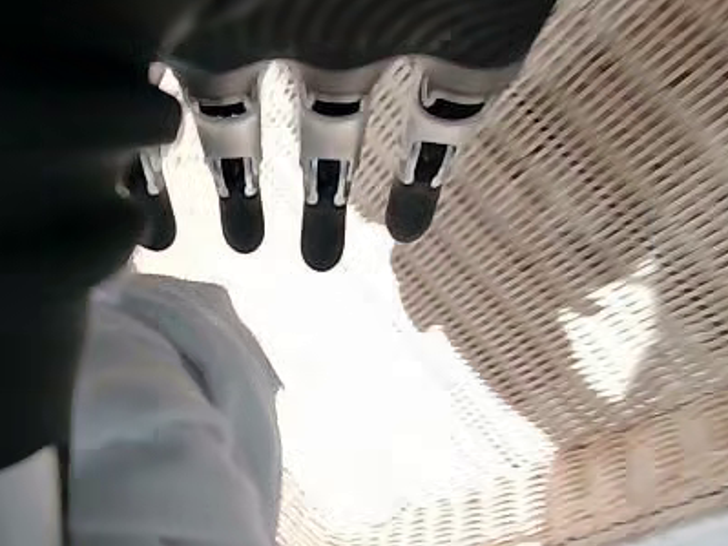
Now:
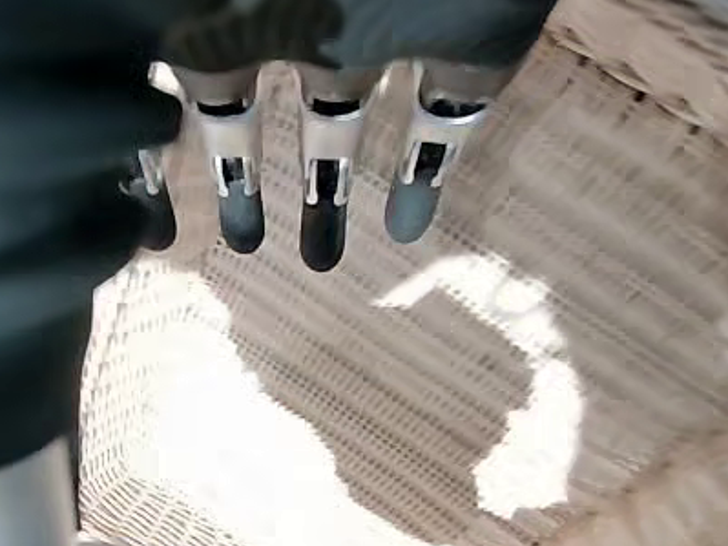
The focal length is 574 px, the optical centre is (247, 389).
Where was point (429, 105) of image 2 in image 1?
on the gripper
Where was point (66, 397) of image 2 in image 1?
on the gripper
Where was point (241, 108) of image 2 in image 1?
on the gripper
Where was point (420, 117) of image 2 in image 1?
on the gripper
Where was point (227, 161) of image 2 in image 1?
on the gripper
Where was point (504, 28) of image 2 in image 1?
on the gripper
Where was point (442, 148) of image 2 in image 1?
on the gripper
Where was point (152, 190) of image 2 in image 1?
on the gripper
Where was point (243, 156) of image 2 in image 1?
on the gripper
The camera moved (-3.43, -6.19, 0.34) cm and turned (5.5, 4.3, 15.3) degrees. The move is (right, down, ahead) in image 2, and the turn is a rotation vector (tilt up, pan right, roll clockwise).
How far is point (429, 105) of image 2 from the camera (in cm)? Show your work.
In image 1: it moves with the camera, so can't triangulate
Depth by eye ≈ 12.0 cm
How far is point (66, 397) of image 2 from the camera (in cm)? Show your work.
In image 1: it moves with the camera, so can't triangulate
Depth by eye ≈ 6.9 cm
